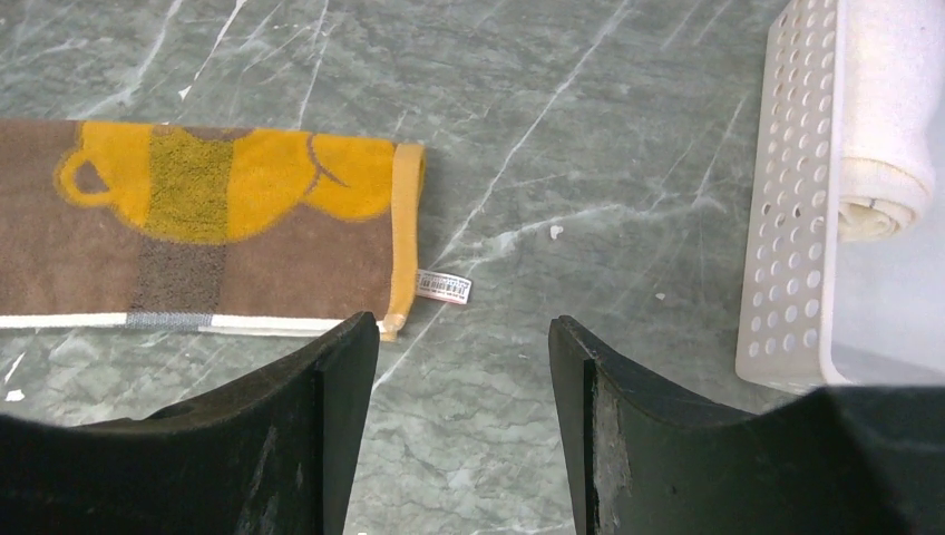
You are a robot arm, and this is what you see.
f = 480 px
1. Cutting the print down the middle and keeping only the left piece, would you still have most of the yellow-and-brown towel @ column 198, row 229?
yes
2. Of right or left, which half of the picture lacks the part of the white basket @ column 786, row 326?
left
